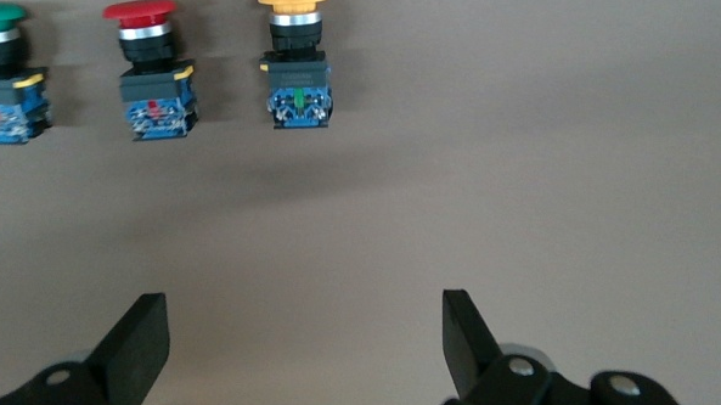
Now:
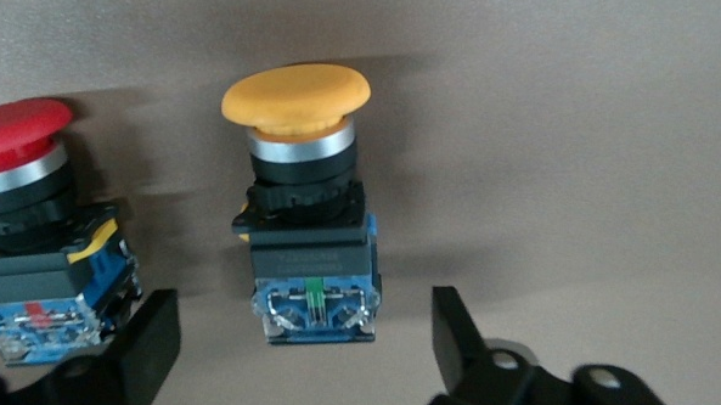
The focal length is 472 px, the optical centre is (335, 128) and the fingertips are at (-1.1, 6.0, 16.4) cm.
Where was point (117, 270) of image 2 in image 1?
[190, 96]
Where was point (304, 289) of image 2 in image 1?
[293, 96]
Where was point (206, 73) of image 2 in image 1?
out of view
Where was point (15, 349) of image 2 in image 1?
[138, 129]
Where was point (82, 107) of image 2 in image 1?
[179, 5]
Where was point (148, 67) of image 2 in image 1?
out of view
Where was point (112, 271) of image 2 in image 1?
[188, 96]
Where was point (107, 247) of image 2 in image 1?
[188, 80]
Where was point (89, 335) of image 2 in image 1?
[180, 121]
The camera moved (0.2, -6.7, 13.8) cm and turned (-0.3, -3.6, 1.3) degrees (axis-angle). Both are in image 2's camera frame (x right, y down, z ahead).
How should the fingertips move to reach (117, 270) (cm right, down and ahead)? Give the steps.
In image 1: (190, 96)
Lens distortion: small
Corrected for the turn = (190, 96) rotated by (0.3, 3.6, -1.3) degrees = (221, 97)
Shift in y = 97 - 270 = -173 px
Pixels from centre = 97 - 128 = -31 px
Depth = (focal length * move down - pixels from centre * move ahead) / shift = (472 * (-6.7) - (-31) * 13.8) / (-173) = (-3162.4 - (-427.8)) / (-173) = -2734.6 / (-173) = 15.8 cm
Right of the camera = (x - centre x) * depth / focal length = (117 - 335) * 15.8 / 472 = -7.3 cm
Down from the camera = (y - centre y) * depth / focal length = (270 - 128) * 15.8 / 472 = 4.8 cm
Offset = (right, down, depth) - fingertips = (-7.3, 4.8, 15.8) - (-1.1, 6.0, 16.4) = (-6.2, -1.2, -0.6) cm
Between the fingers? no
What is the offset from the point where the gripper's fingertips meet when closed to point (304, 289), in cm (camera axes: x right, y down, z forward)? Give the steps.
In image 1: (293, 96)
Lens distortion: small
Corrected for the turn = (293, 96) rotated by (0.3, 3.6, -1.3) degrees = (322, 94)
Shift in y = 94 - 289 = -195 px
Pixels from centre = 94 - 128 = -34 px
Depth = (focal length * move down - pixels from centre * move ahead) / shift = (472 * (-6.7) - (-34) * 13.8) / (-195) = (-3162.4 - (-469.2)) / (-195) = -2693.2 / (-195) = 13.8 cm
Right of the camera = (x - centre x) * depth / focal length = (304 - 335) * 13.8 / 472 = -0.9 cm
Down from the camera = (y - centre y) * depth / focal length = (289 - 128) * 13.8 / 472 = 4.7 cm
Offset = (right, down, depth) - fingertips = (-0.9, 4.7, 13.8) - (-1.1, 6.0, 16.4) = (0.2, -1.3, -2.6) cm
Between the fingers? maybe
